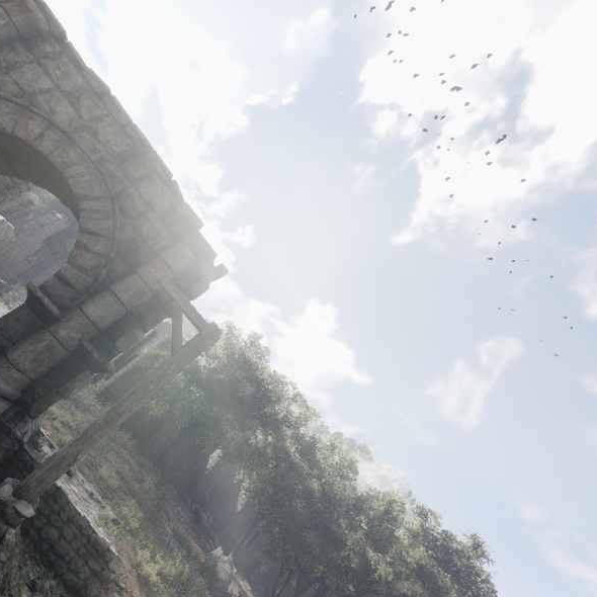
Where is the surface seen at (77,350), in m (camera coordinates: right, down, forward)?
(-4.50, 1.04, 6.49)

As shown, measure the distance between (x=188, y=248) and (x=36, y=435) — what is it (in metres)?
5.32

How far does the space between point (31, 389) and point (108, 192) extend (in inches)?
167

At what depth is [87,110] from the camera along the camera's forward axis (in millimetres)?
6950

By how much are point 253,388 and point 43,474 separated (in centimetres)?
1021

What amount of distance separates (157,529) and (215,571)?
183 inches

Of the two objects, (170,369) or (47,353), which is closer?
(170,369)

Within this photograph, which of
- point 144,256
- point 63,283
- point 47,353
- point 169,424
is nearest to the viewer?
point 47,353

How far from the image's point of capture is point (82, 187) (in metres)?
6.75

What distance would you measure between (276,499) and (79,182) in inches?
608

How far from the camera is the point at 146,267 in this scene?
281 inches

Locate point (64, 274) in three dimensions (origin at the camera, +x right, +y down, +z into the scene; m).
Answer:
(-4.78, -0.49, 6.47)

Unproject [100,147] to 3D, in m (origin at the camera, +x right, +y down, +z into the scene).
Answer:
(-4.42, -3.36, 7.03)

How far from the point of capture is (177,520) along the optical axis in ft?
53.3

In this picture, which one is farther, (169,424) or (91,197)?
(169,424)

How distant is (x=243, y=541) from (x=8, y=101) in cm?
2377

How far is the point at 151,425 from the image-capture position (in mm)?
22551

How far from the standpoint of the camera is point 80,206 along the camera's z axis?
6702 mm

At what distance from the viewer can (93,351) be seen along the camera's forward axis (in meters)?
6.44

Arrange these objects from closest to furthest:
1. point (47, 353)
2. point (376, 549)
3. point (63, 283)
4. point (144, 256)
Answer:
1. point (47, 353)
2. point (63, 283)
3. point (144, 256)
4. point (376, 549)

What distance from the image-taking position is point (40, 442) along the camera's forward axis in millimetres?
7165

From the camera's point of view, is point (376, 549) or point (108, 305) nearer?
point (108, 305)

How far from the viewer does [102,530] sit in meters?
7.04
